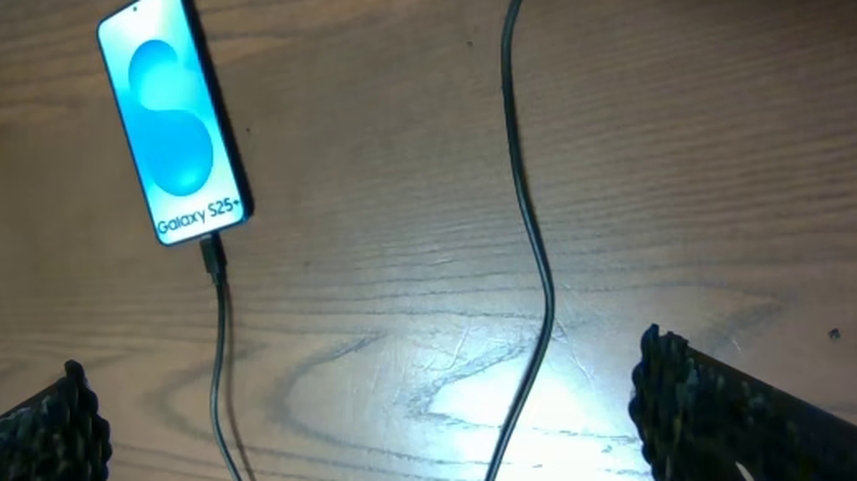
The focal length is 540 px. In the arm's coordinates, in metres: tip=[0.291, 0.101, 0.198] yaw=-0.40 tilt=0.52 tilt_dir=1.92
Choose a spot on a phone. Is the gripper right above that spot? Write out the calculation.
Phone: at (152, 40)
Going straight down, the gripper lands at: (490, 256)
Offset right in the picture ≈ -0.209 m
Offset up in the picture ≈ 0.127 m
Picture right, in the arm's axes = (cos(yaw), sin(yaw)) = (cos(-0.40), sin(-0.40)) = (0.921, -0.389)
Picture up, in the arm's axes = (-sin(yaw), cos(yaw)) = (0.389, 0.921)
Move = offset right × picture right + offset up × picture up = -0.209 × (0.921, -0.389) + 0.127 × (0.389, 0.921) = (-0.143, 0.198) m
Goal = tip + move = (0.291, 0.101) + (-0.143, 0.198) = (0.148, 0.299) m
Length of the move = √((-0.143)² + 0.198²) = 0.244 m
Lined up (within 0.02 m)? 0.244 ≥ 0.02, so no
